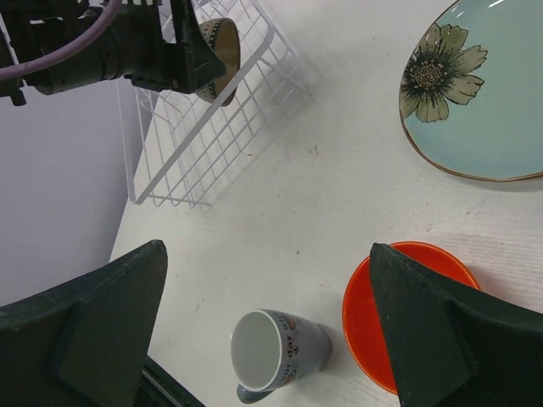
Query: Along the horizontal axis of the image, is the orange-red bowl at (361,320) left or right of the flower plate at (518,85)?
a. left
b. right
Result: a
Query: Is advancing the gripper 8 cm enough to take its fingertips past the flower plate at (518,85)?
a. Yes
b. No
Result: b
Query: To head to the flower plate at (518,85), should the orange-red bowl at (361,320) move down or up in the image?
a. up
b. down
Result: a
